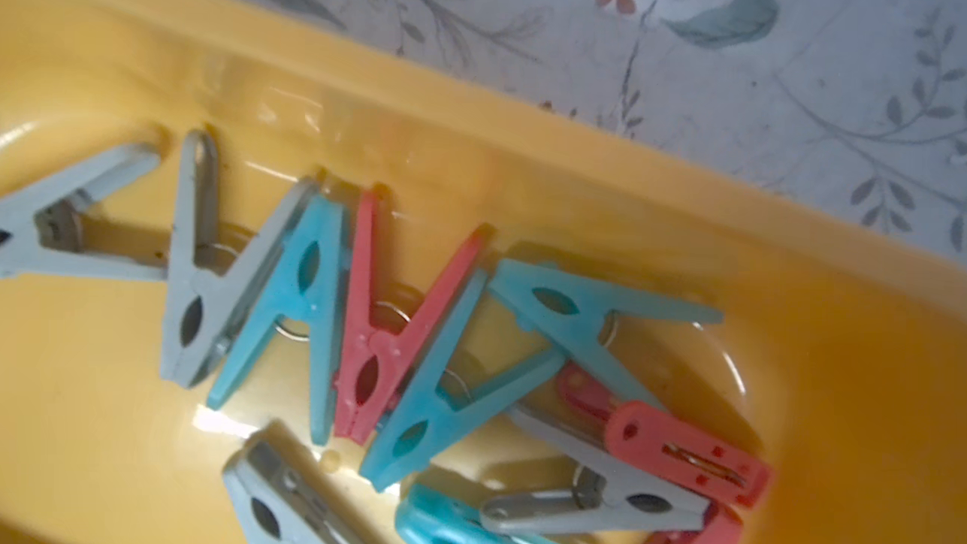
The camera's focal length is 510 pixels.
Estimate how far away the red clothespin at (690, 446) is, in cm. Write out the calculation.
Physical span ≈ 1.3 cm
Opposite edges: (674, 482), (699, 428)
Span in the image = √((699 - 674)² + (482 - 428)²) = 60 px
Depth = focal length × physical span / span in the image = 510 × 1.3 / 60 = 11.1 cm
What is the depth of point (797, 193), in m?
0.131
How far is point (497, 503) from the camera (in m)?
0.137
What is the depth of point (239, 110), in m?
0.120
